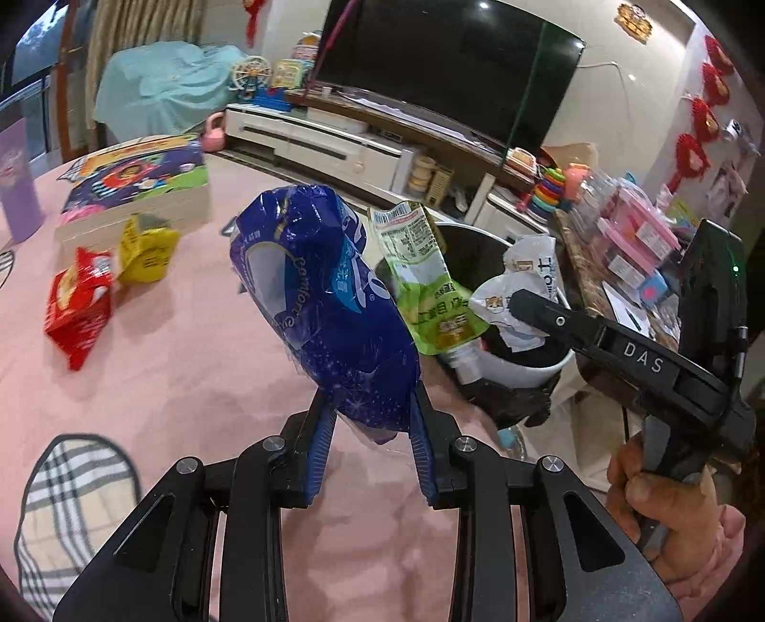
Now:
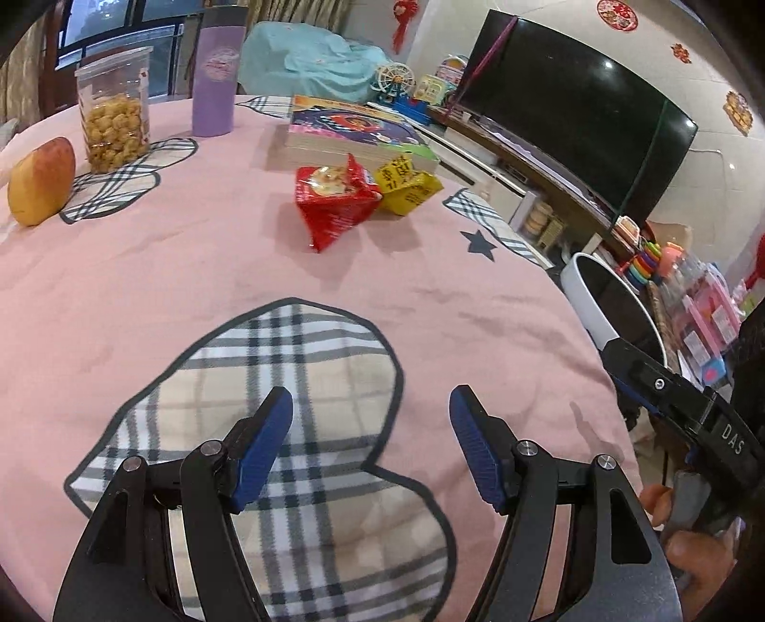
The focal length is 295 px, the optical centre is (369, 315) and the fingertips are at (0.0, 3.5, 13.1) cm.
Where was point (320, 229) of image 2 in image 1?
[71, 345]
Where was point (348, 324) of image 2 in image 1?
[97, 452]
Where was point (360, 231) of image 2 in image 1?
[114, 324]
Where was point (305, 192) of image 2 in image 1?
[51, 314]
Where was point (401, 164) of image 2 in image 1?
[131, 230]
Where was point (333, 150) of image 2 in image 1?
[96, 227]
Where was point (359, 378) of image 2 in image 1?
[112, 505]
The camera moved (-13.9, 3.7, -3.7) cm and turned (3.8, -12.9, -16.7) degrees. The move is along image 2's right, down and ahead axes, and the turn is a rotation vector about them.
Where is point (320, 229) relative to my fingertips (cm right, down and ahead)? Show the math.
Match in image 1: (71, 345)
Lens distortion: too large to triangulate
Depth by eye: about 20.4 cm
Right of the camera: about -3.5 cm
Down from the camera: about -6.2 cm
From the fingertips = (right, down, depth) - fingertips = (-3.5, -6.2, 20.4) - (0.0, 3.5, 13.1) = (-3.5, -9.7, 7.3) cm
Between the fingers? no
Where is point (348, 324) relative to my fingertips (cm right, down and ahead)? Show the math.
Match in image 1: (97, 452)
Lens distortion: too large to triangulate
Depth by eye: about 17.1 cm
Right of the camera = (x - centre x) * depth / focal length = (348 - 369) * 17.1 / 295 = -1.2 cm
Down from the camera = (y - centre y) * depth / focal length = (324 - 315) * 17.1 / 295 = 0.5 cm
From the fingertips = (right, down, depth) - fingertips = (-1.2, 0.5, 17.1) - (0.0, 3.5, 13.1) = (-1.2, -3.0, 4.0) cm
Between the fingers? no
